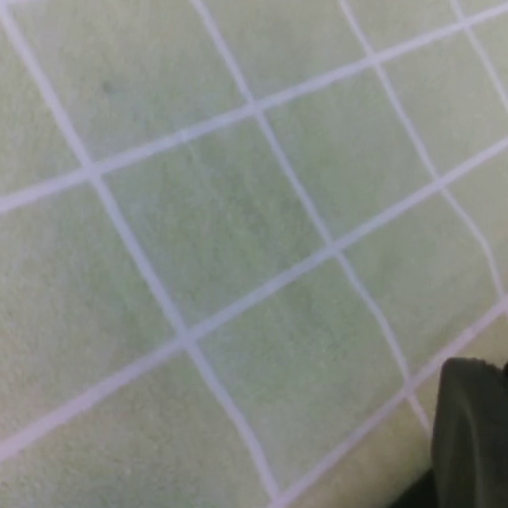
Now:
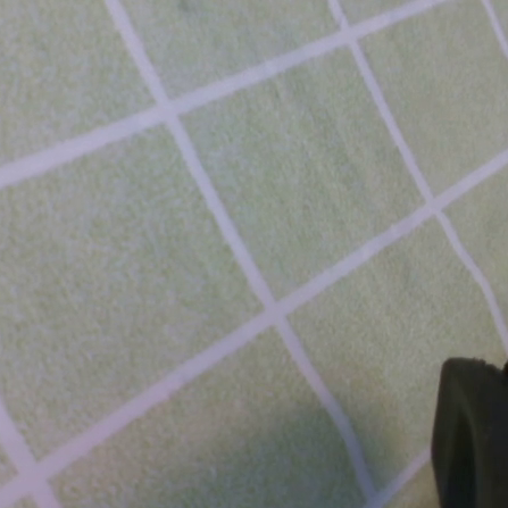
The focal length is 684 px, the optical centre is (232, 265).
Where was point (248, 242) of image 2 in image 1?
[162, 278]
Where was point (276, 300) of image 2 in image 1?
[188, 327]
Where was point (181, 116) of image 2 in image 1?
[103, 176]
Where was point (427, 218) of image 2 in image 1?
[328, 258]
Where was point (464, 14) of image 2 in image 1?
[360, 87]
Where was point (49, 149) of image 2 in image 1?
out of view
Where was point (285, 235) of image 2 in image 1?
[196, 273]
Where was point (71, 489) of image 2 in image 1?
[0, 483]
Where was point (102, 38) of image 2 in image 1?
[36, 114]
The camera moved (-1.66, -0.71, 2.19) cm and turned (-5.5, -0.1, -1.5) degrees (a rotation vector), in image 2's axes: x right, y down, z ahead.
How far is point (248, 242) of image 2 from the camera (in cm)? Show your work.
In image 1: (162, 278)
Lens distortion: small
Without the rotation = (162, 278) rotated by (5.5, 0.1, 1.5) degrees = (164, 210)
Disparity in x = 164 - 248 = -84 px
Pixels from centre = 164 - 232 = -68 px
Depth = (focal length × move right - pixels from centre × move ahead) / disparity = (684 × (-1.66) - (-68) × 2.19) / (-84) = (-1135.44 - (-148.92)) / (-84) = -986.52 / (-84) = 11.7 cm
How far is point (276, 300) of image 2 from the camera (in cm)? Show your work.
In image 1: (188, 327)
Lens distortion: small
Without the rotation = (188, 327) rotated by (5.5, 0.1, 1.5) degrees = (189, 260)
Disparity in x = 189 - 276 = -87 px
Pixels from centre = 189 - 232 = -43 px
Depth = (focal length × move right - pixels from centre × move ahead) / disparity = (684 × (-1.66) - (-43) × 2.19) / (-87) = (-1135.44 - (-94.17)) / (-87) = -1041.27 / (-87) = 12.0 cm
